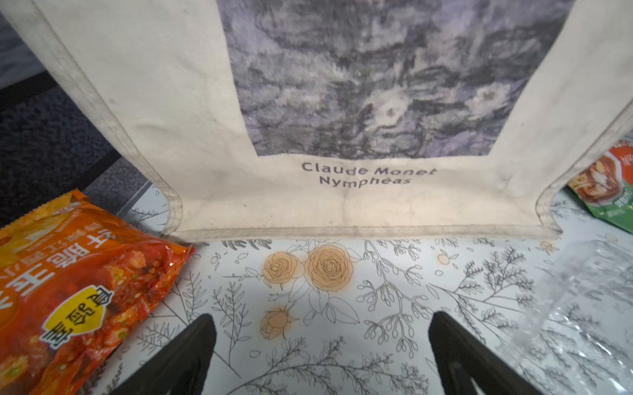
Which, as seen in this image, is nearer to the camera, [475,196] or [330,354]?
[330,354]

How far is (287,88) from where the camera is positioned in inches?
4.71

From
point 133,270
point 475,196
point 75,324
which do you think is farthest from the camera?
point 475,196

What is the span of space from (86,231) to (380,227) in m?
0.231

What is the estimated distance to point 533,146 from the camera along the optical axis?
157mm

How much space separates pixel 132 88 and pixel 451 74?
17.4 cm

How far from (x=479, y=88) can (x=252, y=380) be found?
0.211 meters

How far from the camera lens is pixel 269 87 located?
11.9 centimetres

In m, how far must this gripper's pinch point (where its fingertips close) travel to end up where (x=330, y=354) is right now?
0.070

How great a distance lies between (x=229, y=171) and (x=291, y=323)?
0.114m

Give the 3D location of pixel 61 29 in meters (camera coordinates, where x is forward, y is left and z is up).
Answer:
(0.102, 0.119, 0.072)

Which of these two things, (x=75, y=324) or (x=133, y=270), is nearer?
(x=75, y=324)

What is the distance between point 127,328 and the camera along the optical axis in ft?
0.466

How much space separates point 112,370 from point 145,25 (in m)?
0.189

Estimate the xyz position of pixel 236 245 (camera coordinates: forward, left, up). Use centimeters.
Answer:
(19.7, 7.4, -4.1)

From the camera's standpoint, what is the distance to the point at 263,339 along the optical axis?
0.152 metres

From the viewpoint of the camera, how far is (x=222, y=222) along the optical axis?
7.66 inches

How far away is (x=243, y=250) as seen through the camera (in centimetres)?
19.4

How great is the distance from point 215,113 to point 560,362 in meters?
0.261

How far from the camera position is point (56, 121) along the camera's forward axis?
214 millimetres

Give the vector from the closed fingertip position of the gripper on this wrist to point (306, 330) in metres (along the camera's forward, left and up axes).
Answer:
(0.060, 0.010, -0.038)

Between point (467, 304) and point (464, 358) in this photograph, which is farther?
point (467, 304)

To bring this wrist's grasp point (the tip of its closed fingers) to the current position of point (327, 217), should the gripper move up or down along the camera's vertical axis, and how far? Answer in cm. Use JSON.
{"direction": "up", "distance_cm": 3.3}

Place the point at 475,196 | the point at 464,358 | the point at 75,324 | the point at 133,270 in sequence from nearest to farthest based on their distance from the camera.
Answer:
1. the point at 464,358
2. the point at 75,324
3. the point at 133,270
4. the point at 475,196

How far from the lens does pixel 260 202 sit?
0.193 meters

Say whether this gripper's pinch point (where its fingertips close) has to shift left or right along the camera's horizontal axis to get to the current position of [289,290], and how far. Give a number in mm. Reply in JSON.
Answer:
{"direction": "left", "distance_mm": 24}

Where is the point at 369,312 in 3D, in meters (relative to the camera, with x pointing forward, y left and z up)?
(0.163, -0.037, -0.080)
